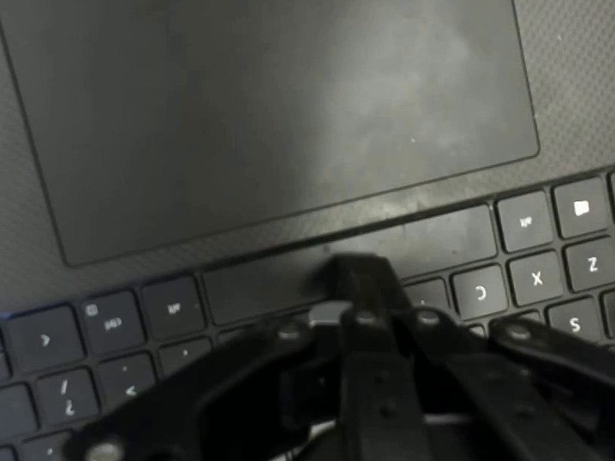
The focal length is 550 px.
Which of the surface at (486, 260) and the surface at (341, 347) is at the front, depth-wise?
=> surface at (341, 347)
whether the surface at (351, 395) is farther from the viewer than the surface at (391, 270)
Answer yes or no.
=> no
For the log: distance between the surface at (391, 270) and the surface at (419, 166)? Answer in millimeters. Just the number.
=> 35
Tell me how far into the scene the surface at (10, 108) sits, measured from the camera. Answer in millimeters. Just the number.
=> 151
